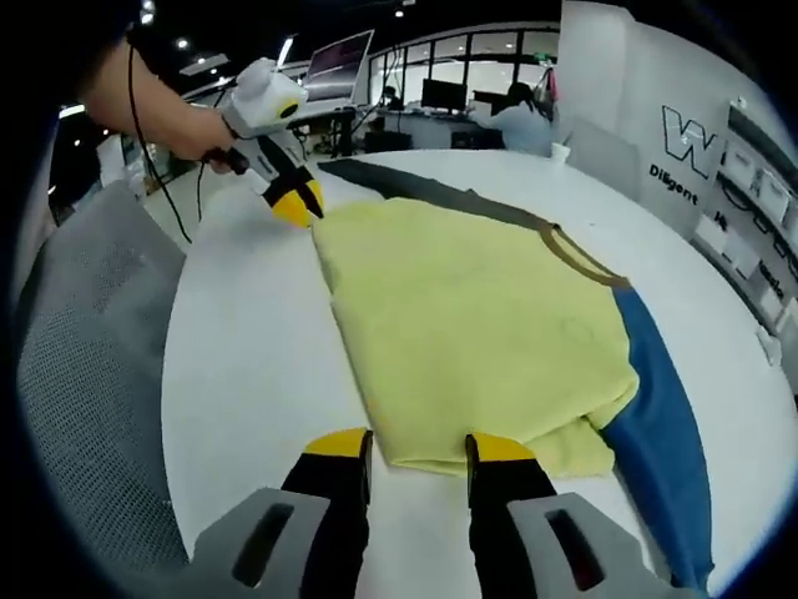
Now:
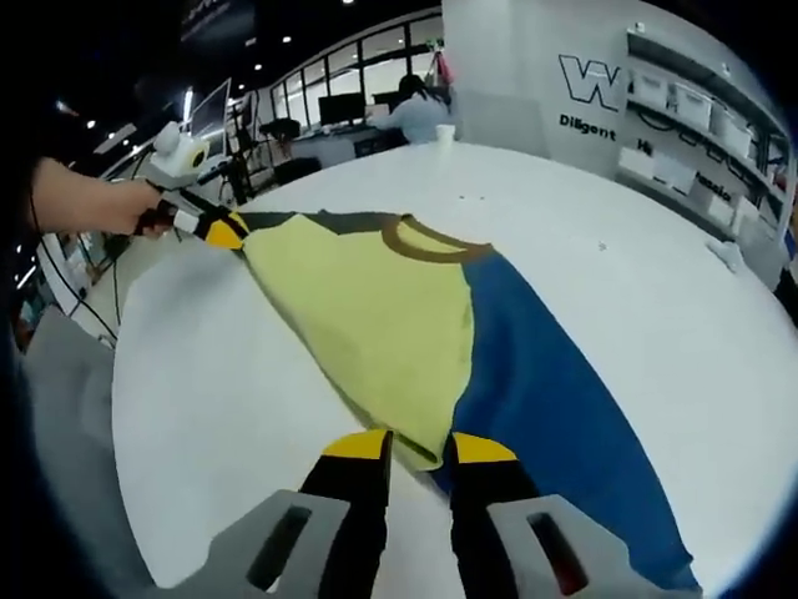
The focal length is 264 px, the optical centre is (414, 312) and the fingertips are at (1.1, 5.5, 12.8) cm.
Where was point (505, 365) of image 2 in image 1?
[648, 383]
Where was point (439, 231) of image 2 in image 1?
[585, 251]
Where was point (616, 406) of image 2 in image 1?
[697, 437]
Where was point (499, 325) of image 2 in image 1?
[642, 350]
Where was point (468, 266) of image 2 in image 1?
[616, 292]
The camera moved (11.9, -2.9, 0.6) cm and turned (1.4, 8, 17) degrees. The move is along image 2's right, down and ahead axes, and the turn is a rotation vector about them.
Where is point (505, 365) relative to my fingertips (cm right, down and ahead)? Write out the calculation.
Match in image 1: (648, 383)
Lens distortion: too large to triangulate
Depth ~ 16.5 cm
Right of the camera ~ 6.0 cm
Down from the camera ~ 3.5 cm
From the fingertips = (right, down, depth) - fingertips = (6.0, 3.5, 16.5) - (1.1, 5.5, 12.8) = (4.9, -2.0, 3.7) cm
Would the fingertips close on that exact spot? no
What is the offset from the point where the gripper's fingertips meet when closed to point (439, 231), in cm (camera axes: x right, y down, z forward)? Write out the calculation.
Match in image 1: (585, 251)
Lens distortion: too large to triangulate
Depth ~ 30.6 cm
Right of the camera ~ 3.1 cm
Down from the camera ~ -9.7 cm
From the fingertips = (right, down, depth) - fingertips = (3.1, -9.7, 30.6) - (1.1, 5.5, 12.8) = (2.0, -15.2, 17.8) cm
Would the fingertips close on that exact spot? no
